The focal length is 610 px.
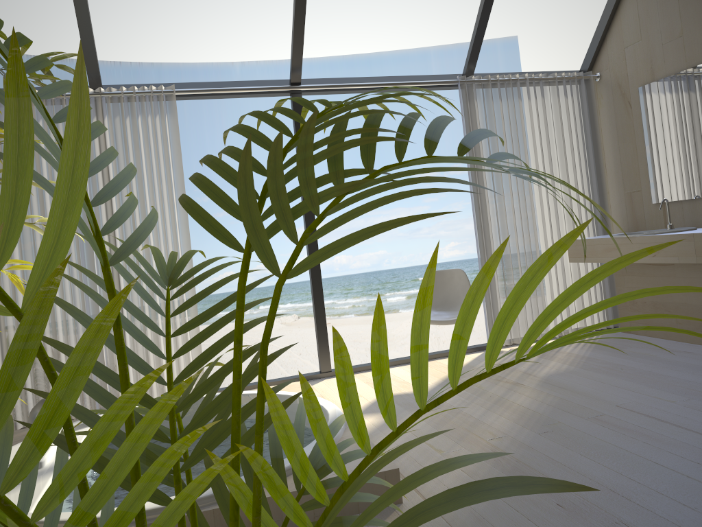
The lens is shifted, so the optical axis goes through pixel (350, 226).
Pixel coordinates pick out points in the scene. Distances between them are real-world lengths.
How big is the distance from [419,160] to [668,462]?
2.18 m

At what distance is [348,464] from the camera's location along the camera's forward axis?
7.35ft

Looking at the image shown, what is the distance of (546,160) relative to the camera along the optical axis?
4.80m

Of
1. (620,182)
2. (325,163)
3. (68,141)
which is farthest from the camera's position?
(325,163)

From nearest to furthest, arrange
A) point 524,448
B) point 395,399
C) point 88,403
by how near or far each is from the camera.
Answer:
1. point 524,448
2. point 395,399
3. point 88,403

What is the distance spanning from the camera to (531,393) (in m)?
3.36

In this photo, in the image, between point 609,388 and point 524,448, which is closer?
point 524,448

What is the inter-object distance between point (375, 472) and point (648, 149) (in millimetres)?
4608

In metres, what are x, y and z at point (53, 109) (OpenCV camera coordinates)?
(-1.87, -0.74, 3.81)

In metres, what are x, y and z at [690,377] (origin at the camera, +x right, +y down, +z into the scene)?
(1.87, 0.82, 3.34)

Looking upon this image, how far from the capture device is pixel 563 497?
2.06 meters

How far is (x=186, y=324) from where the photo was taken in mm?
769

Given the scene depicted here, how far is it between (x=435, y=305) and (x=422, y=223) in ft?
35.3

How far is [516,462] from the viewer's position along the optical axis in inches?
94.8

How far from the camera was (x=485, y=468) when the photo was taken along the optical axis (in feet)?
7.83

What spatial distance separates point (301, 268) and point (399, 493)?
209 millimetres

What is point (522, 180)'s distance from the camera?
15.4 feet

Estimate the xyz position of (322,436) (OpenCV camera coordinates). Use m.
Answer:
(-0.03, 0.19, 0.54)

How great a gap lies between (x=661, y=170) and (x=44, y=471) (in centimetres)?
423

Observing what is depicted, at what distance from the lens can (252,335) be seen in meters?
14.3

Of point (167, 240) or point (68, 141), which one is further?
point (167, 240)

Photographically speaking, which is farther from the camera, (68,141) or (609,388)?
(609,388)

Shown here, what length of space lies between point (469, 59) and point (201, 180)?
425 cm
